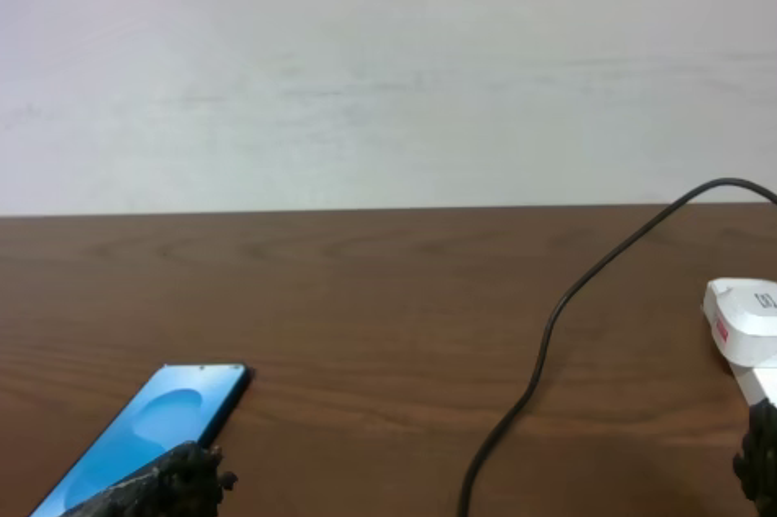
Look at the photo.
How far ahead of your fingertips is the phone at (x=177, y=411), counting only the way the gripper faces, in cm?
21
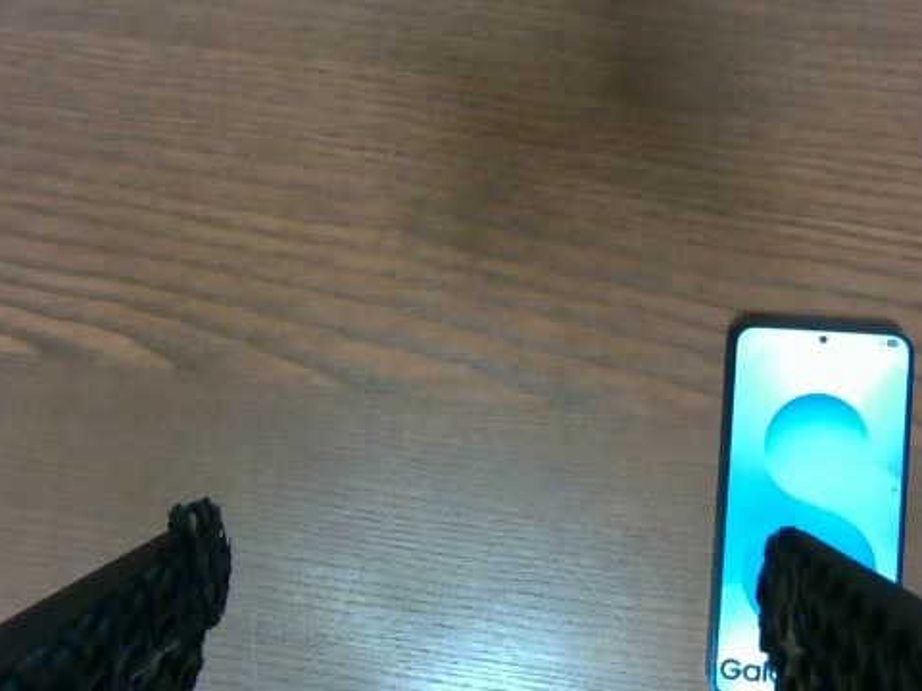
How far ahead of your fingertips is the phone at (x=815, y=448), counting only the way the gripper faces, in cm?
14
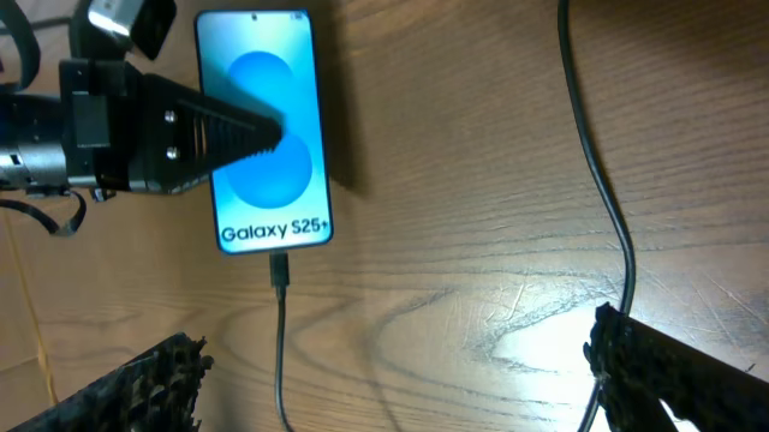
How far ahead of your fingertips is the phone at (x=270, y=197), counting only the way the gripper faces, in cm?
16
